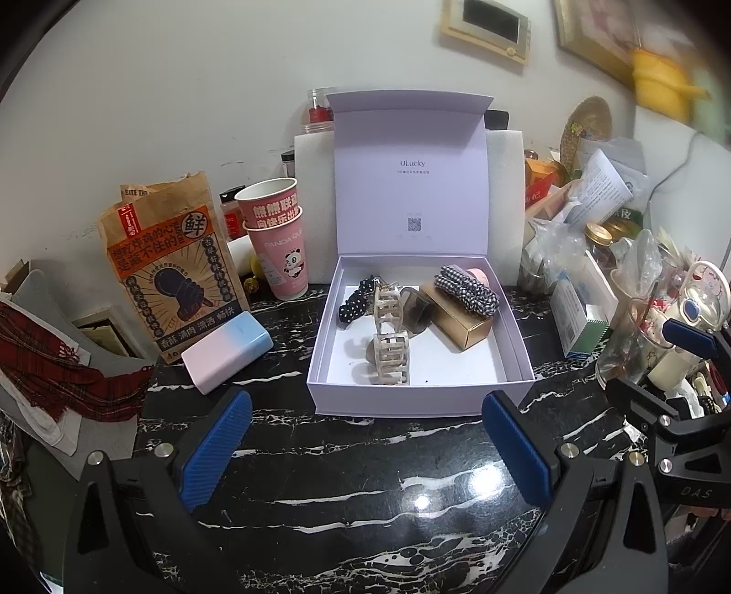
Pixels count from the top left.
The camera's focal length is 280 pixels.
From the viewpoint of this photo, the checked scrunchie at column 466, row 293 is 0.325m away.
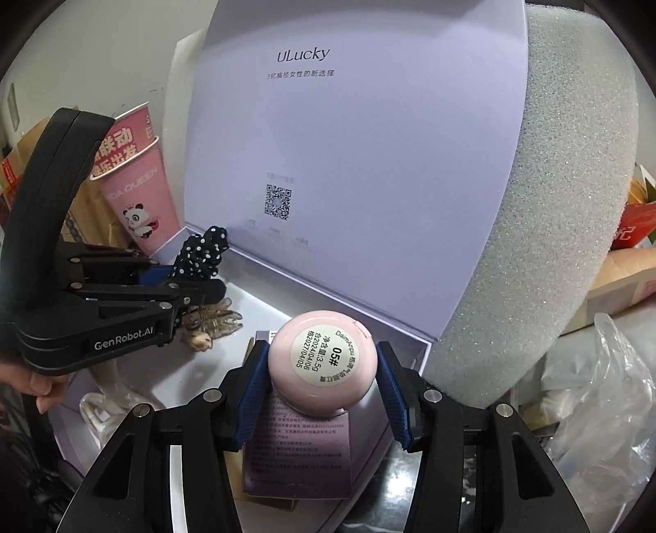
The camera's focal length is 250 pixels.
From the viewpoint of this photo, the surface at column 508, row 266 is 0.093m away.
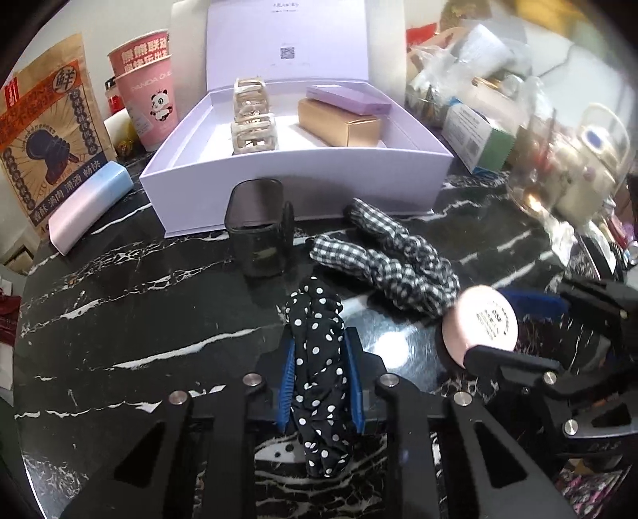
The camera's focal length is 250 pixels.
From the viewpoint of this photo, the gold carton at column 339, row 121 is 0.211m away.
